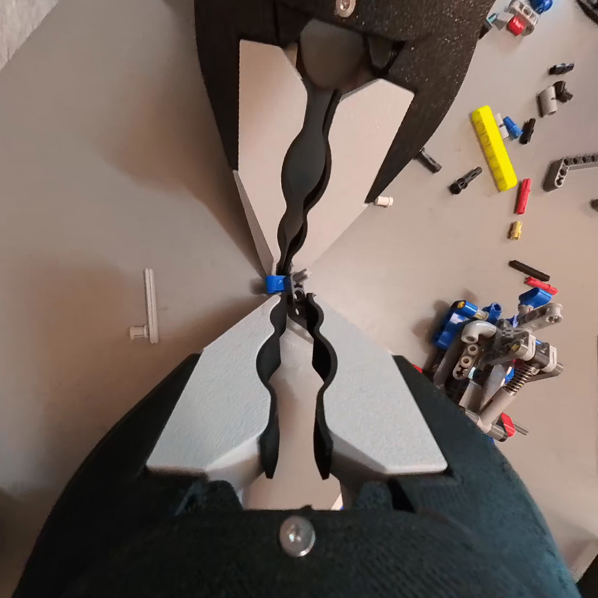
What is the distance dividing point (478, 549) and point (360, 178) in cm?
12.3

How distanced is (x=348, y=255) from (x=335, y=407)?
0.420 feet

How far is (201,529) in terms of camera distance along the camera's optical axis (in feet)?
0.154

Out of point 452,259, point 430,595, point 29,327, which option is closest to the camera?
point 430,595

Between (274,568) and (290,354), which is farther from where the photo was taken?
(290,354)

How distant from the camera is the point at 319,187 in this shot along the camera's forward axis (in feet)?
0.454

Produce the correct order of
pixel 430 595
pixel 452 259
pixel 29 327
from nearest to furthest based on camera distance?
pixel 430 595, pixel 29 327, pixel 452 259

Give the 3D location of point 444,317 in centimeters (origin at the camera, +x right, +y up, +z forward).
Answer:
(9.6, -1.3, 20.0)

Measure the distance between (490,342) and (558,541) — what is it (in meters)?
0.176

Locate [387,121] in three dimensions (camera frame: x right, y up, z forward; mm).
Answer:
(33, 65, 118)

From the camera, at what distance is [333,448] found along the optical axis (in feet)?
0.220

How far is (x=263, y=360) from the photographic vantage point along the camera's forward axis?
9.5 cm

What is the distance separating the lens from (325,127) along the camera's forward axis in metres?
0.120

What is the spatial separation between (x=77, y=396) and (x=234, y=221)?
0.124m

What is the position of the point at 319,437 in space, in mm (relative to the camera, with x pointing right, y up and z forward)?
(5, -34, 72)

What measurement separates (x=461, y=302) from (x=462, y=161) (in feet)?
0.318

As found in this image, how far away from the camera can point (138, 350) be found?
160 mm

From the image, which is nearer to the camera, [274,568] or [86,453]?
[274,568]

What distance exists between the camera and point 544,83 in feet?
0.748

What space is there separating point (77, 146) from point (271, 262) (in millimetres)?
115

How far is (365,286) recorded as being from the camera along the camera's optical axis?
0.624ft

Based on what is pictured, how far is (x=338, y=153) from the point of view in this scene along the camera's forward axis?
0.124 meters

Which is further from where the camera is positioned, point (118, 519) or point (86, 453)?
point (86, 453)
